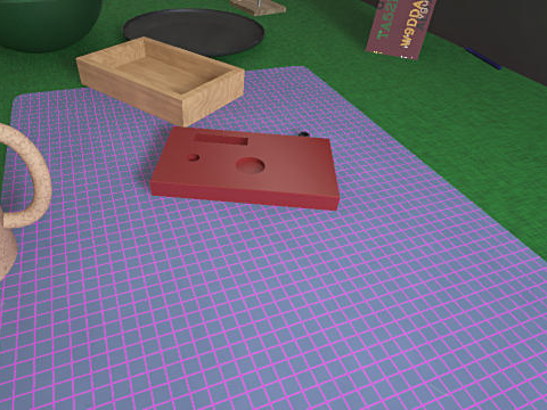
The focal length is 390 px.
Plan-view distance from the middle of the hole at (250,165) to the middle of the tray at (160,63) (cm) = 19
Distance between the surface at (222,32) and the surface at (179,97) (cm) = 29
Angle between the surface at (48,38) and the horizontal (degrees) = 53
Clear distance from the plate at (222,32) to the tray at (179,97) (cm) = 1
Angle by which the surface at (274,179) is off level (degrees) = 0
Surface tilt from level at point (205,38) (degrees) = 0
